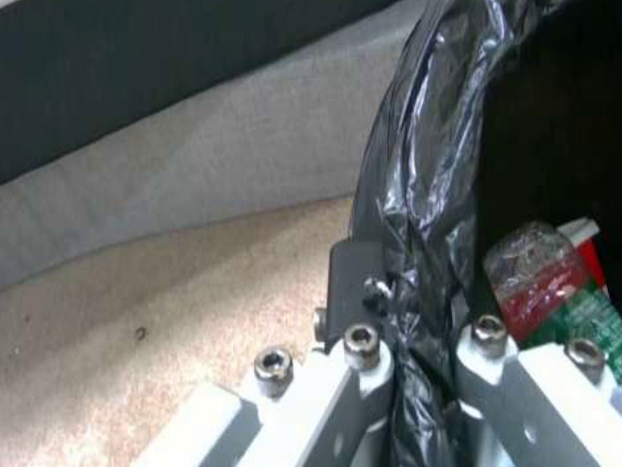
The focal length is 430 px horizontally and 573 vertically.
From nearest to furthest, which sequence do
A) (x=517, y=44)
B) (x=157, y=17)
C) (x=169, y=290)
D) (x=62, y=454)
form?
(x=517, y=44) → (x=157, y=17) → (x=62, y=454) → (x=169, y=290)

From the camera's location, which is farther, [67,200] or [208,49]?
[67,200]

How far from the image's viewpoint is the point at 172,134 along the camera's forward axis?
1.810 feet

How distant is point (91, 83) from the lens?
43.6cm

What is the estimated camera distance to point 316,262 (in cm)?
56.1

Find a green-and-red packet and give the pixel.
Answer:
(550, 295)

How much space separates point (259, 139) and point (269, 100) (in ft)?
0.161

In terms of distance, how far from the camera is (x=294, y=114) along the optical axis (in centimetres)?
52.9

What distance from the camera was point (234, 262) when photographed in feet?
1.969

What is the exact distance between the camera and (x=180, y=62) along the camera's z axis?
17.82 inches

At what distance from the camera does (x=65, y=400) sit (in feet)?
1.819

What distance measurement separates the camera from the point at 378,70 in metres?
0.495

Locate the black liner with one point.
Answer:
(443, 137)

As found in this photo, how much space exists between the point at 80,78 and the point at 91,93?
0.016 metres

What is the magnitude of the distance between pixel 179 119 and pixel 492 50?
474 millimetres

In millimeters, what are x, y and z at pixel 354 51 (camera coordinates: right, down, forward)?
(49, -154, 481)

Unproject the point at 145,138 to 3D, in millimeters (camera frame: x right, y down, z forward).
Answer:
(-210, -91, 557)

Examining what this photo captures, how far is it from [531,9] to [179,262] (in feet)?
1.891

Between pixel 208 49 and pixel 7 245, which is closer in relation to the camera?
pixel 208 49
